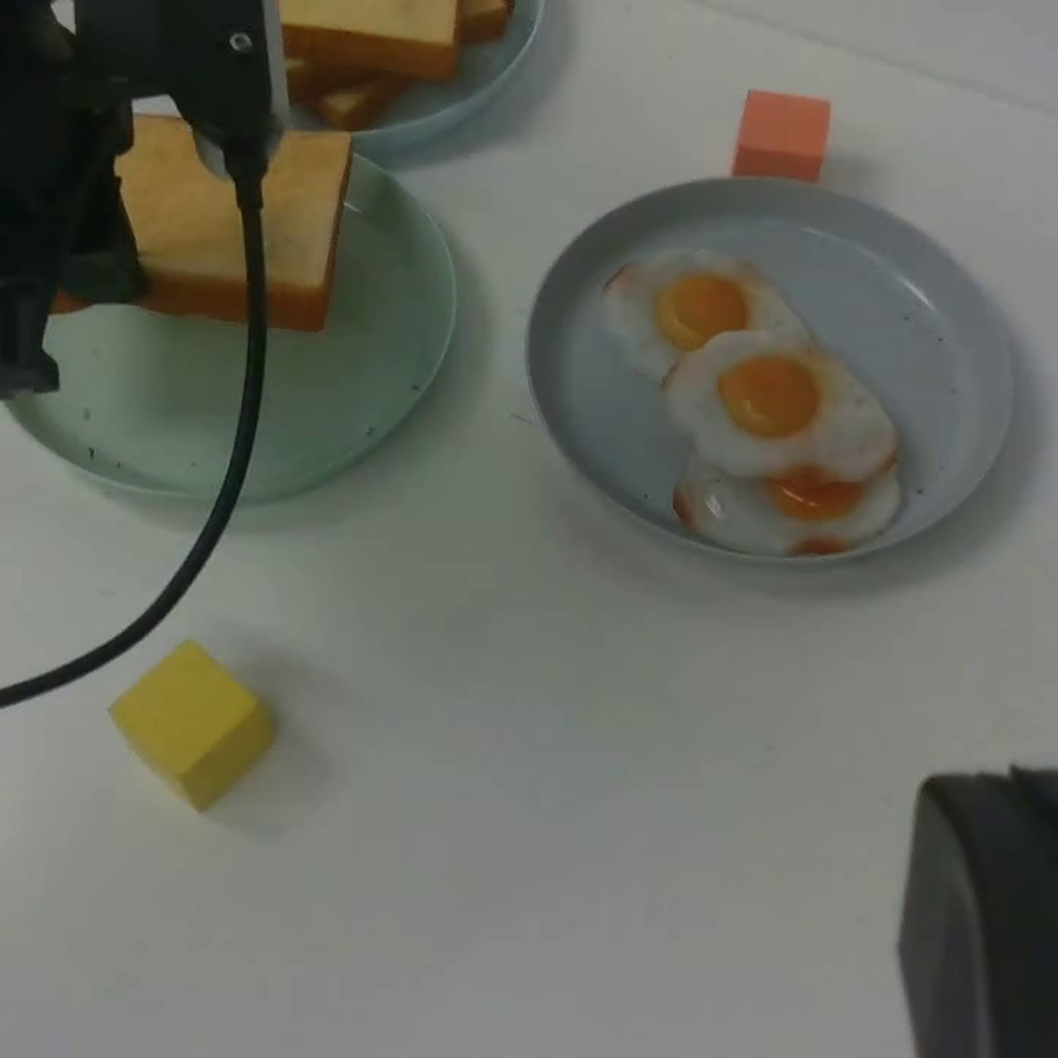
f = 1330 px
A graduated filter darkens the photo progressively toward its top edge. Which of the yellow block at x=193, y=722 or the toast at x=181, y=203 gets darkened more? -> the toast
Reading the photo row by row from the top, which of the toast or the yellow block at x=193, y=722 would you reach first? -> the toast
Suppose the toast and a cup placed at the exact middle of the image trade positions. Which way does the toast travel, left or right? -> right
